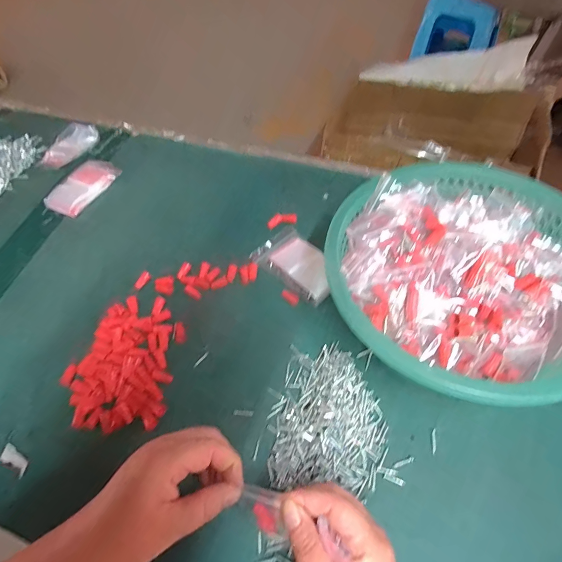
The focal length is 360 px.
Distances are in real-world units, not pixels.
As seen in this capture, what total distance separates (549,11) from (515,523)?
74.99 inches

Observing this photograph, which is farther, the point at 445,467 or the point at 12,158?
the point at 12,158

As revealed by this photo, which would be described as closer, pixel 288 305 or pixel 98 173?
pixel 288 305

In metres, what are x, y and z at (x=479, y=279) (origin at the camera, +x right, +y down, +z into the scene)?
(0.186, -0.001, 0.325)

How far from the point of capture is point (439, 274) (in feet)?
1.103

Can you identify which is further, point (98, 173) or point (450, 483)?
point (98, 173)

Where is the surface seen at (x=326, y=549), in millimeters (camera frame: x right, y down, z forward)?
(30, 174, 231)

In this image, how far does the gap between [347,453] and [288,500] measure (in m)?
0.100

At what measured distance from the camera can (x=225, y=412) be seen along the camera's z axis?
0.376 m

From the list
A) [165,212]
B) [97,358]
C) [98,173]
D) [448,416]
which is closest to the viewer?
[448,416]

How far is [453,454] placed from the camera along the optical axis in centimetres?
32.7

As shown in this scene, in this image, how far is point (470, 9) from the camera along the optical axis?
151.2 centimetres

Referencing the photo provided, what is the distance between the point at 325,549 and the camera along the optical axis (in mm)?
231

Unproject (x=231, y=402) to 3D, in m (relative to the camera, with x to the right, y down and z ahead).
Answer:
(-0.052, 0.129, 0.380)

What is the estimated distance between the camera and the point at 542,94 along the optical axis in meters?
1.138

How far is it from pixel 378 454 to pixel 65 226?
0.540m

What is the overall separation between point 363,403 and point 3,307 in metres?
0.474

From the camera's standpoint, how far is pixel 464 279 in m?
0.327

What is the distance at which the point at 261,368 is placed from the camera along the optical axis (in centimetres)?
39.6

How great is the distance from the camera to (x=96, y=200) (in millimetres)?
589

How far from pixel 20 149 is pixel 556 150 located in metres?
2.251

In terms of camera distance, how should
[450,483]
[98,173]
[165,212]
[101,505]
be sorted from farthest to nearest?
[98,173]
[165,212]
[450,483]
[101,505]

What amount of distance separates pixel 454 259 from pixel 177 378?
31.5cm
